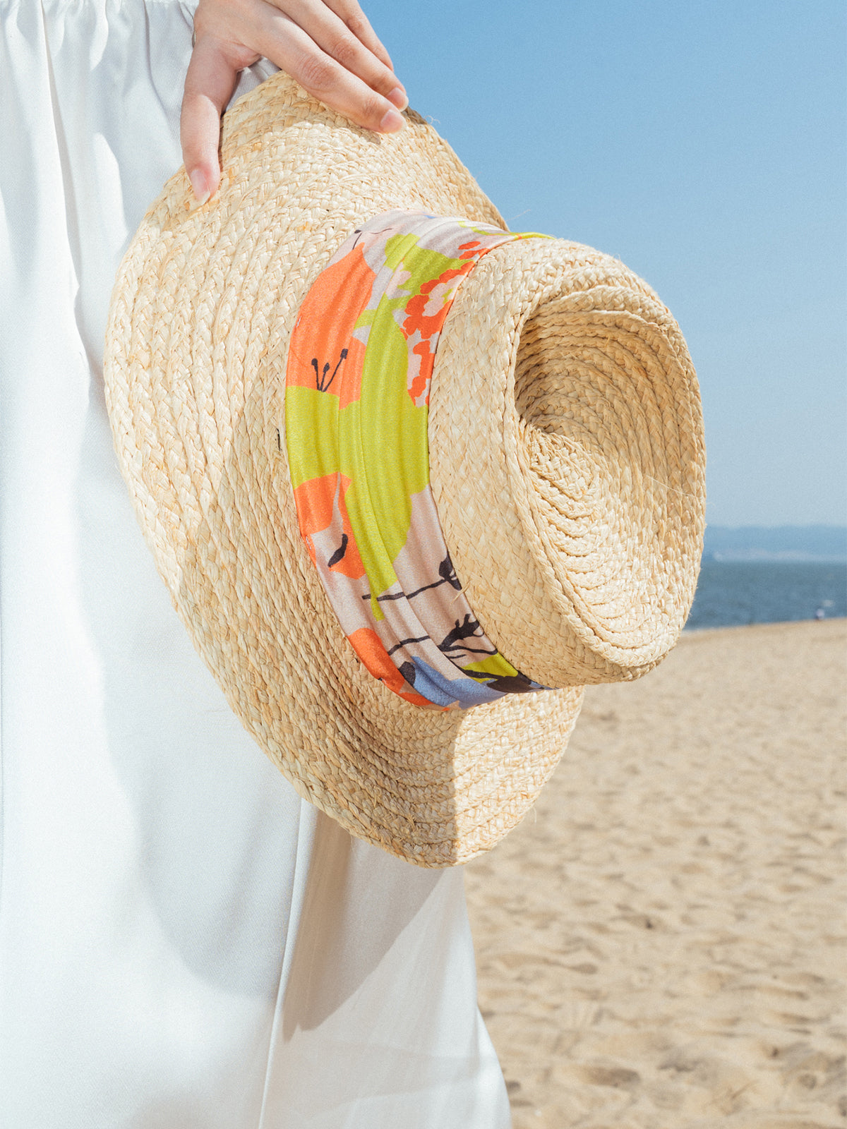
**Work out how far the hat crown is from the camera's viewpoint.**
~0.605 metres

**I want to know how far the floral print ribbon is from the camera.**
~0.532 metres

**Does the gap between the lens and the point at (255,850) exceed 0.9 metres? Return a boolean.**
False

